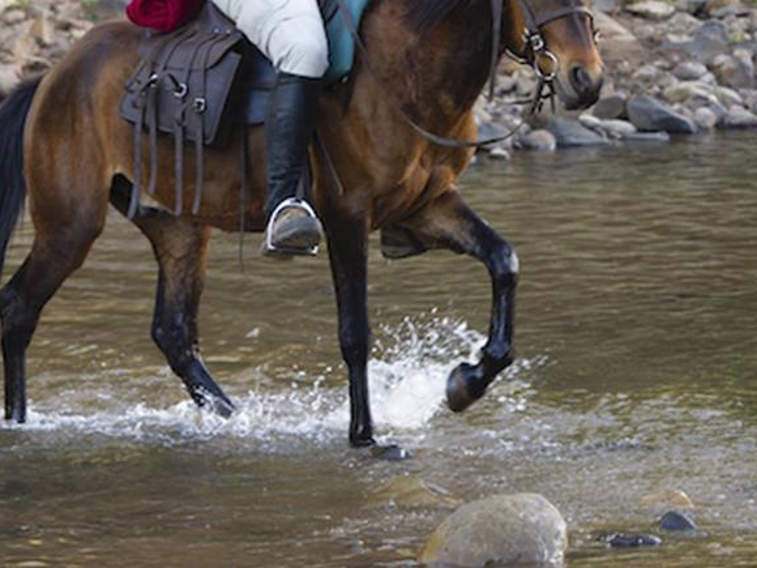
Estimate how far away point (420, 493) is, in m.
6.133
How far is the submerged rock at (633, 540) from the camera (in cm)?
546.5
